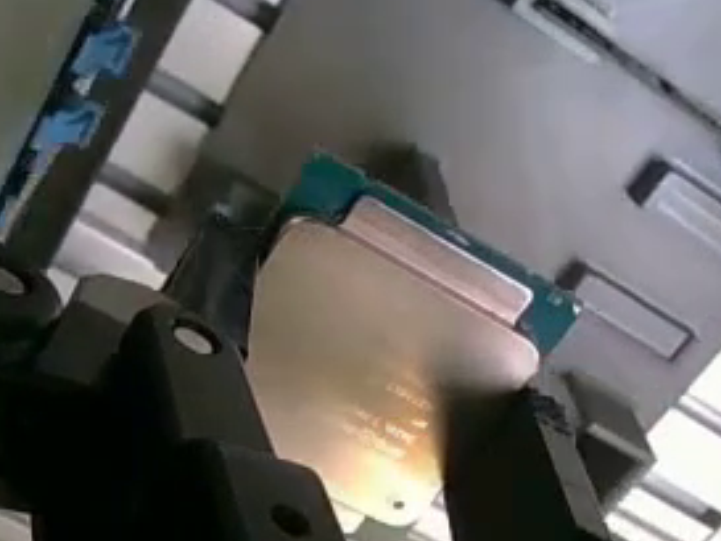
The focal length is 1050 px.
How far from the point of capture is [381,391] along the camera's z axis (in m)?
0.148

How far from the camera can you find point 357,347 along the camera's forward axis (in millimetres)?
144

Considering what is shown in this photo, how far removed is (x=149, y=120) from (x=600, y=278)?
0.584ft

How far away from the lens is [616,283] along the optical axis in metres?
0.409

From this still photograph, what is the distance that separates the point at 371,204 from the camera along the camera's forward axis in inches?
5.39

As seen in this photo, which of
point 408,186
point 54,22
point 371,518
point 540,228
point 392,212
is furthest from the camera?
point 540,228

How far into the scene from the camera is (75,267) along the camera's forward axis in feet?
1.326

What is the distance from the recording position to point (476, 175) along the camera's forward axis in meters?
0.392

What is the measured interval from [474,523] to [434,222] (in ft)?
0.138

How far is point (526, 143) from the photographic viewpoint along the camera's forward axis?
15.29 inches

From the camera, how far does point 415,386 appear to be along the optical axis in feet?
0.484

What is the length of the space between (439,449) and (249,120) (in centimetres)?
24.6

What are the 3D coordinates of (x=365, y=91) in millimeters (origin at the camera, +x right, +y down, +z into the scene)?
(2, -62, 377)

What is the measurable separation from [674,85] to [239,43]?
0.155 meters

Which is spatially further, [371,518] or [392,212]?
[371,518]

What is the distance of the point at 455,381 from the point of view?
147 mm

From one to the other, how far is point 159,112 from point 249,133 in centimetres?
3.3

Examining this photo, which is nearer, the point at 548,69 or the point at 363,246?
the point at 363,246

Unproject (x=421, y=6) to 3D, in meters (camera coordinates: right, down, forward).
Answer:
(0.020, -0.089, 0.367)

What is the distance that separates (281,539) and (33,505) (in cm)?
3.4

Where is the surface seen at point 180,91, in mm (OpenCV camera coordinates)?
(-64, -63, 380)

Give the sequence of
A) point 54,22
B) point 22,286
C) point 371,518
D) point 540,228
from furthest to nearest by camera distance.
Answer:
1. point 540,228
2. point 54,22
3. point 371,518
4. point 22,286

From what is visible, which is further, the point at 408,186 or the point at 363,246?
the point at 408,186
